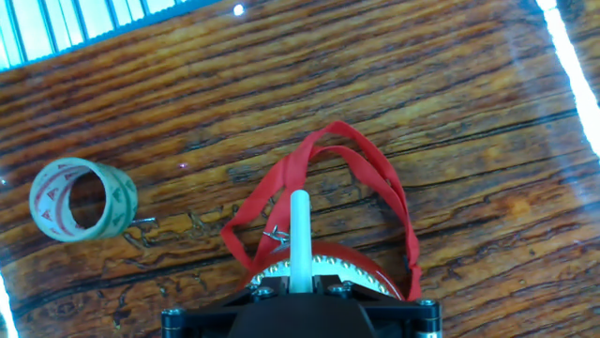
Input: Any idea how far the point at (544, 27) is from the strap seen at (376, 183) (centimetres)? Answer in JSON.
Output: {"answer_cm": 26.4}
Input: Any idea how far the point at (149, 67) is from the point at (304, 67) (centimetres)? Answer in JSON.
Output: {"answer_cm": 18.5}
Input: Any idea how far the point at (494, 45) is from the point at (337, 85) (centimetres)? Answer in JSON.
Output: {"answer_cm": 18.5}
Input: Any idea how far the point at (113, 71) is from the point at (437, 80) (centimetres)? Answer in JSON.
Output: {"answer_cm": 38.1}
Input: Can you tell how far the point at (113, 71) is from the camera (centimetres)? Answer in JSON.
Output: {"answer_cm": 50.8}
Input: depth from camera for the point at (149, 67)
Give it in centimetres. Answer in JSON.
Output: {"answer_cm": 50.7}
